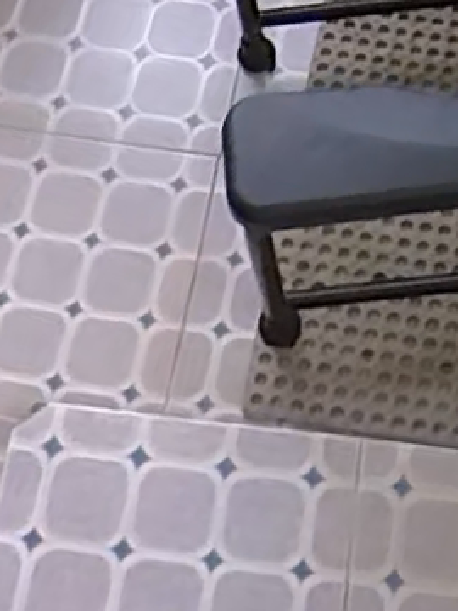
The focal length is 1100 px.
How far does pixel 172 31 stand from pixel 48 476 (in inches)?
21.11

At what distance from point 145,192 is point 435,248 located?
0.316 meters

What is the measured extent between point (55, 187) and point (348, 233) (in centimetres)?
32.2

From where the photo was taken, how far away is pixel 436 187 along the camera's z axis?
74.5 cm

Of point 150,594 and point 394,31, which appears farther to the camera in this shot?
point 394,31

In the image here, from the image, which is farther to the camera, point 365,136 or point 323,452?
point 323,452

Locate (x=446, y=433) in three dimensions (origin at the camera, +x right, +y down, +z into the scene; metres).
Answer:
(0.211, 0.123, 1.066)

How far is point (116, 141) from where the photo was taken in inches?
47.29

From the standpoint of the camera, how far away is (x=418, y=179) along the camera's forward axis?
2.445ft

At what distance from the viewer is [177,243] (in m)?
1.170

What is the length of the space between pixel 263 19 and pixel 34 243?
13.25 inches

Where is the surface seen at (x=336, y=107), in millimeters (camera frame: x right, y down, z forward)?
(76, -141, 770)

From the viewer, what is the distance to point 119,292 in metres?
1.160

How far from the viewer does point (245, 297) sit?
1.129 meters

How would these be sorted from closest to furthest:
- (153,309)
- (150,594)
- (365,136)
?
(365,136), (150,594), (153,309)

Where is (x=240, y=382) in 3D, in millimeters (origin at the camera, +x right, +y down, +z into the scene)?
(12, 74, 1106)

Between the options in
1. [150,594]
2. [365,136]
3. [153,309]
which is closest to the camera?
[365,136]

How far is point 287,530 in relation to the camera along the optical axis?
95.9 cm

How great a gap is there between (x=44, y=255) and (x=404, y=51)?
0.454m

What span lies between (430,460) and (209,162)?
411mm

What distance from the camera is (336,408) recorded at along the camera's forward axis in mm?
1083

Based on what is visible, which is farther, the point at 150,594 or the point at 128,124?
the point at 128,124

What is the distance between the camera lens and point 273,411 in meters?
1.088
